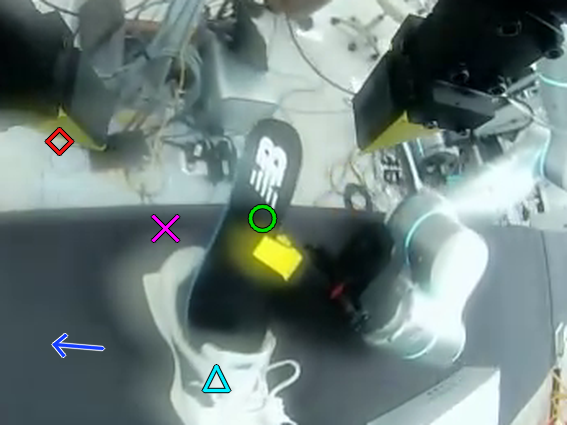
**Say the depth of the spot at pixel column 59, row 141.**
0.964 m from the camera.

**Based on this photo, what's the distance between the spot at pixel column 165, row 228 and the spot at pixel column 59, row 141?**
Roughly 0.839 m in a straight line.

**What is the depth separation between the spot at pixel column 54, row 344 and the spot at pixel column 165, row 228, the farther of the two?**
It's 0.117 m deeper.

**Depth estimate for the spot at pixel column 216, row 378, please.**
Around 0.334 m.

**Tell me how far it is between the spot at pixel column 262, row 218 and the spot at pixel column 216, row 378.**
Around 0.180 m.

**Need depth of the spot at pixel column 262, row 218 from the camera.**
Maybe 0.309 m.

